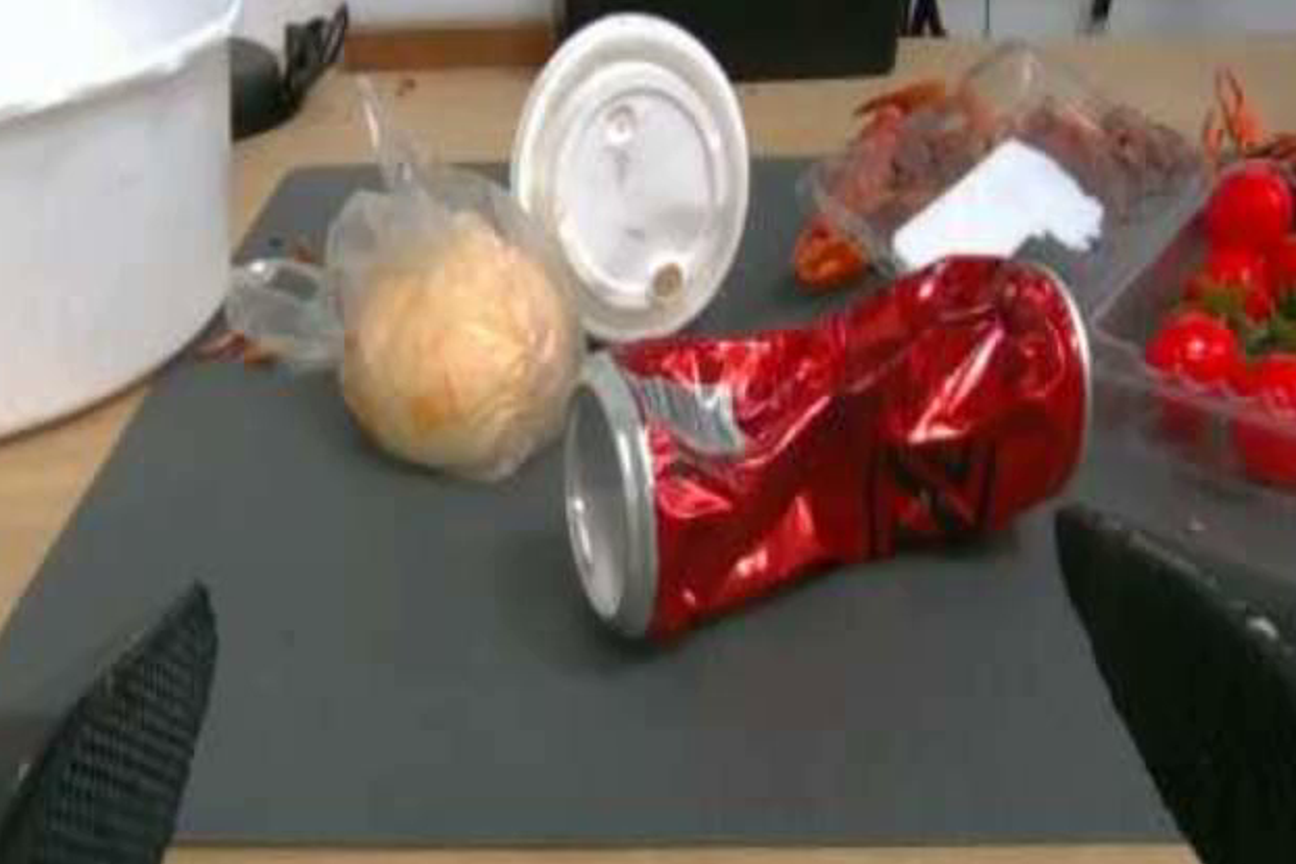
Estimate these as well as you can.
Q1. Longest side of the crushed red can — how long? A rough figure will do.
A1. 5 in

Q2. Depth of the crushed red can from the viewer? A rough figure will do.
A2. 10 in

